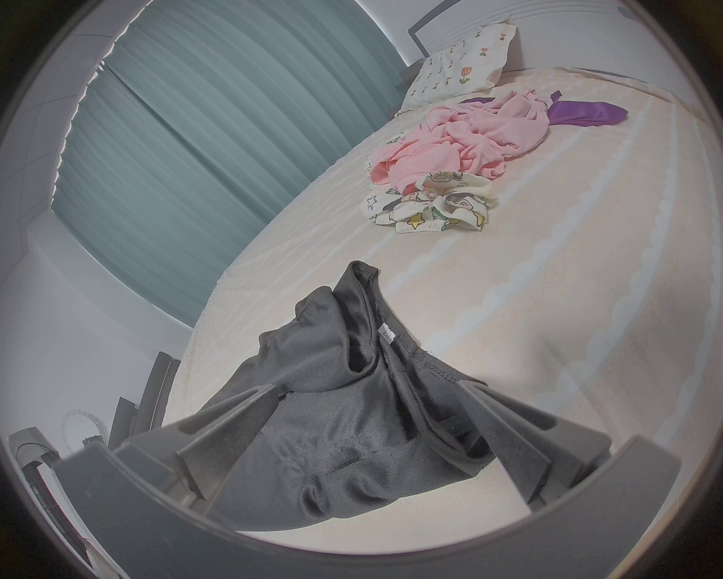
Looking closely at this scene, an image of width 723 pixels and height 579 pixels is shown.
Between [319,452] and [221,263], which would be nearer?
[319,452]

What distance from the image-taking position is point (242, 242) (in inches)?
58.93

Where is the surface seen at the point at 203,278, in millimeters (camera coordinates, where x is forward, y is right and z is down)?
(1583, -1523, -118)

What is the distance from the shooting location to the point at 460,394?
8.1cm

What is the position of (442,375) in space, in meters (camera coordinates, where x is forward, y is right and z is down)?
(0.122, 0.056, 0.058)

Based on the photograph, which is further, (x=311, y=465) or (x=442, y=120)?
(x=442, y=120)

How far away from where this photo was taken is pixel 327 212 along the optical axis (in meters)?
0.477

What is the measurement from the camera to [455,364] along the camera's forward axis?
0.121 m

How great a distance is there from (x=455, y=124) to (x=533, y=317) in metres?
0.288

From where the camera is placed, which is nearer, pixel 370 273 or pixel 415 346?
pixel 415 346

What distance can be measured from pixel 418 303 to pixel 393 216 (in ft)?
0.416

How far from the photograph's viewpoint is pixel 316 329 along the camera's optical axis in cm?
18.9

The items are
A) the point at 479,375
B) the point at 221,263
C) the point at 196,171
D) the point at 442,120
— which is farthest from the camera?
the point at 221,263

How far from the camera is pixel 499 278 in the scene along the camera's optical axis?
0.439 ft

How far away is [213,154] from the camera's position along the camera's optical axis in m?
1.016

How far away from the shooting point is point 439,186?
184mm

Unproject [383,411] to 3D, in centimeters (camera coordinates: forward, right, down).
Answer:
(12.2, 1.6, 8.3)

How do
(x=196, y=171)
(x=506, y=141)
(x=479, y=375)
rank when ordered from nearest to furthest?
(x=479, y=375) → (x=506, y=141) → (x=196, y=171)

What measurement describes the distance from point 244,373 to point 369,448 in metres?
0.205

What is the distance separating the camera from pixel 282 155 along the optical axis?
117.6 centimetres

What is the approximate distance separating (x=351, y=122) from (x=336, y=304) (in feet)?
5.046

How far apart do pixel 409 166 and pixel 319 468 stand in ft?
1.077

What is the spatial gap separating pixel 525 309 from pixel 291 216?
2.717 feet
